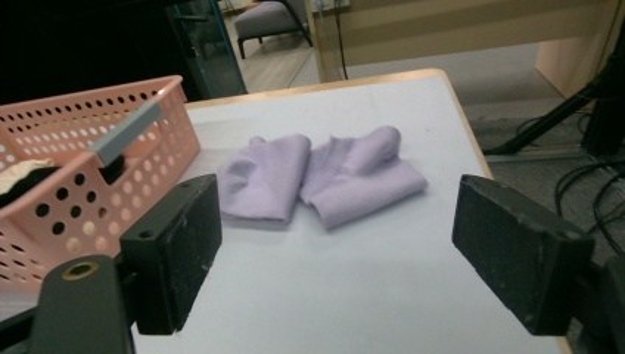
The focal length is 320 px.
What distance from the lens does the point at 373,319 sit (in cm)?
16.7

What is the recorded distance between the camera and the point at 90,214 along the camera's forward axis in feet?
0.732

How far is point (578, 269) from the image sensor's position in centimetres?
6.2

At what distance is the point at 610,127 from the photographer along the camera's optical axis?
1.088m

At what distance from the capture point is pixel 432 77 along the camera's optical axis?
39.2cm

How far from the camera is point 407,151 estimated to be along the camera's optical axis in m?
0.280

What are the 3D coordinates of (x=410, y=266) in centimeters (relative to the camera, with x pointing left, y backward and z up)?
(-5.8, -18.7, -5.3)

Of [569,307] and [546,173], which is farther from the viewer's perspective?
[546,173]

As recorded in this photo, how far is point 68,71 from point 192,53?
516 millimetres

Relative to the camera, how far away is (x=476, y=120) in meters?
1.520

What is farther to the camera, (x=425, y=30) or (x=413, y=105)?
(x=425, y=30)

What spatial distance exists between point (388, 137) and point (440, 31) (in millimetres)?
1334

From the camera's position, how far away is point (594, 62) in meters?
1.308

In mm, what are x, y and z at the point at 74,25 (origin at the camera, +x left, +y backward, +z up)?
(954, -1277, 606)

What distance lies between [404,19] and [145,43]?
110.7cm

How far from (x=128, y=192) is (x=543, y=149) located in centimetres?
145.0

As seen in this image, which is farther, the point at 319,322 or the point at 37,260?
the point at 37,260

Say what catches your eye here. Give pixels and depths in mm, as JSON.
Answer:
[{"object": "pink perforated basket", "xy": [81, 183], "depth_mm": 220}]
